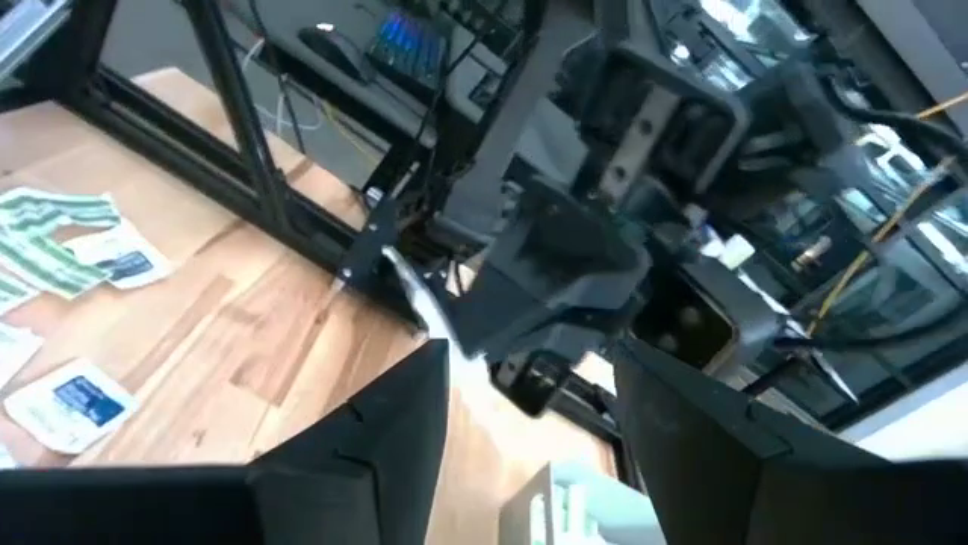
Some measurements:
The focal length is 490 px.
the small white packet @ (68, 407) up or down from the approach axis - Down
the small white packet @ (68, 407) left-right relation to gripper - Left
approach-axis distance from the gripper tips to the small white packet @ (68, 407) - 14.8 cm
